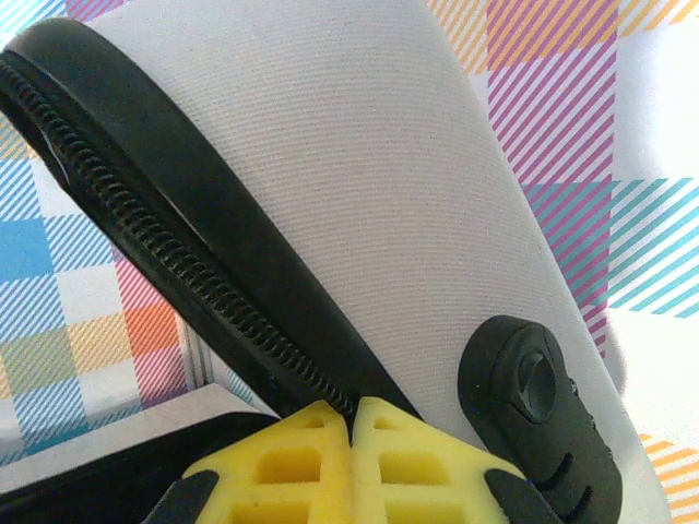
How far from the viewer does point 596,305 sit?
30.2 cm

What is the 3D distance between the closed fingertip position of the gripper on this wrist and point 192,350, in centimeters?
79.5

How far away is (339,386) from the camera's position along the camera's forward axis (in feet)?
0.29

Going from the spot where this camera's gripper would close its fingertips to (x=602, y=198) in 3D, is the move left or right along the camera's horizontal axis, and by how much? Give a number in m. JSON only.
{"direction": "right", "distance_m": 0.173}

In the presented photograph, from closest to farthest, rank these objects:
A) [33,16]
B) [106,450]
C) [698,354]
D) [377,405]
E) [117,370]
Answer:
[377,405] → [698,354] → [33,16] → [106,450] → [117,370]

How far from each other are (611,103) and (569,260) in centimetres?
10.8

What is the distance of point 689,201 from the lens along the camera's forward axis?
25.5cm

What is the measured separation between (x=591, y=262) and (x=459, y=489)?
29.1 cm

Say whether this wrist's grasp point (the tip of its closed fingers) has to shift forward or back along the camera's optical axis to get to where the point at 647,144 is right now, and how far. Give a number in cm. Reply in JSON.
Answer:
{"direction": "forward", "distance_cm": 17.3}

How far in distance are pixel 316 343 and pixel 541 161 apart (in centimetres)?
28.9

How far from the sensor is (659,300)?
0.902 ft

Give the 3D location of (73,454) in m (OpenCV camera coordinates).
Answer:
(-0.387, 0.273, 0.607)

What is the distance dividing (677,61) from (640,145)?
4.8 centimetres

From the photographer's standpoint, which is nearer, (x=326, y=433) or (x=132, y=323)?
(x=326, y=433)

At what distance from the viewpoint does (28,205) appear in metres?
0.64

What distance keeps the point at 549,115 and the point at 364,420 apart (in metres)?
0.30

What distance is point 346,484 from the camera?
61 mm

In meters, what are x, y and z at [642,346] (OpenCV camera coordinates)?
(0.201, 0.056, 0.286)

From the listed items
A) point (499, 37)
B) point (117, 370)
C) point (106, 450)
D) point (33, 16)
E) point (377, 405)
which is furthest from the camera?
point (117, 370)

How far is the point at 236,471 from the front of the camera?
6.4 centimetres

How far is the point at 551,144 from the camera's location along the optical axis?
0.31 m

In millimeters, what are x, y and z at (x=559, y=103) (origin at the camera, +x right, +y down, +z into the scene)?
(151, -113, 299)

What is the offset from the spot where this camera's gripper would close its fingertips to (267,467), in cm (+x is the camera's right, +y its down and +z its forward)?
(-1.4, -0.1, -2.2)

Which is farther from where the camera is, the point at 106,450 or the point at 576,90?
the point at 106,450

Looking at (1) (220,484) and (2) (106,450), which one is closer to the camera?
(1) (220,484)

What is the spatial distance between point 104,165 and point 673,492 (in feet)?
1.25

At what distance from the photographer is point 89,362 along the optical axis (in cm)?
71.4
